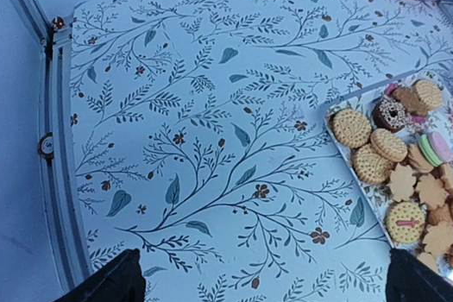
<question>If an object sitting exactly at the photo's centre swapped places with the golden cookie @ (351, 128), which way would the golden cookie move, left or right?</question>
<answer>left</answer>
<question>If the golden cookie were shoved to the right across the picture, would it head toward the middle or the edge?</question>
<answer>the edge</answer>
